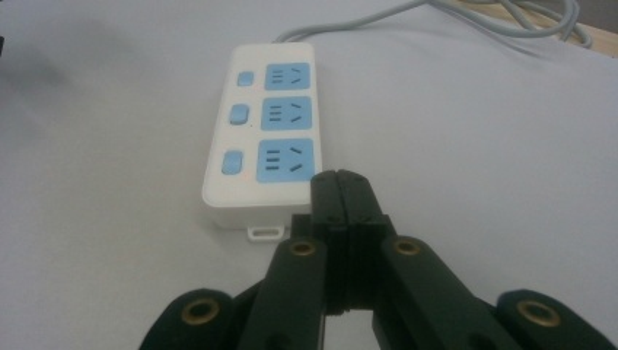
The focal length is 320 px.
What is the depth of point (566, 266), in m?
0.184
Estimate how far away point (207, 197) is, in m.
0.182
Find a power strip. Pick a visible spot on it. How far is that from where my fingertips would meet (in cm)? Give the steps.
Where the fingertips would meet: pixel (333, 193), depth ≈ 11.2 cm
Power strip: pixel (266, 131), depth ≈ 21.0 cm
Forward = object depth − fingertip depth = 21.0 − 11.2 = 9.8 cm
Right of the fingertips ≈ -3.7 cm
Down from the fingertips ≈ -3.5 cm
Straight-line distance = √(forward² + right² + down²) = √(9.8² + (-3.7)² + (-3.5)²) = 11.0 cm
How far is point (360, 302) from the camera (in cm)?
8.2
